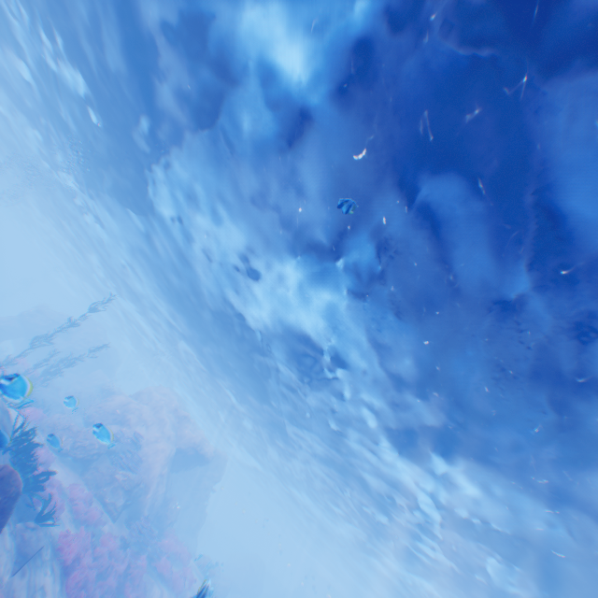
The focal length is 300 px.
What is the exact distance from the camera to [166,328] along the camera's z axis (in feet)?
98.2

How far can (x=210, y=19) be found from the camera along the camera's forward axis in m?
8.12

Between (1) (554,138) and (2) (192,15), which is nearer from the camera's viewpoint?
(1) (554,138)

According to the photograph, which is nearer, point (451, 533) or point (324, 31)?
point (324, 31)

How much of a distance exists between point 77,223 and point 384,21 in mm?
32394

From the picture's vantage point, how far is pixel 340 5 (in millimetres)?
6148

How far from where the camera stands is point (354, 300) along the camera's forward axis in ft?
35.5

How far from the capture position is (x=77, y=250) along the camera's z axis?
3559cm

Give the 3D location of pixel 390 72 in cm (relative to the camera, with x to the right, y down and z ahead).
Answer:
(191, -475, 627)

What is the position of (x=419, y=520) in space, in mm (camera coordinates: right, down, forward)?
(7322, 13533, 18234)

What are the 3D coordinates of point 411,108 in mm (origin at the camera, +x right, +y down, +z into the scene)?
(2411, -4071, 6402)

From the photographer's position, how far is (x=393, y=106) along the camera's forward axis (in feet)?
21.6

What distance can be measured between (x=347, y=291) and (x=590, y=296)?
6292 mm

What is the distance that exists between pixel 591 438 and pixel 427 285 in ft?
19.6

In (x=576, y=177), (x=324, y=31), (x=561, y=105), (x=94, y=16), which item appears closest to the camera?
(x=561, y=105)

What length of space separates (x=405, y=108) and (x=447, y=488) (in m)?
15.8

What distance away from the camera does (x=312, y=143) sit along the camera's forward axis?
832 cm

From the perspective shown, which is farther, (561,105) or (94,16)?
(94,16)

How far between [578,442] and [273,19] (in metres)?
13.7

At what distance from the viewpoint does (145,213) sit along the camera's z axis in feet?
58.2

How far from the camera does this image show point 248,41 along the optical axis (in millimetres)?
7820

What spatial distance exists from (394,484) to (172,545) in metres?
15.6

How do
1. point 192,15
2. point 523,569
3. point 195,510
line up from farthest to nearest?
point 195,510
point 523,569
point 192,15
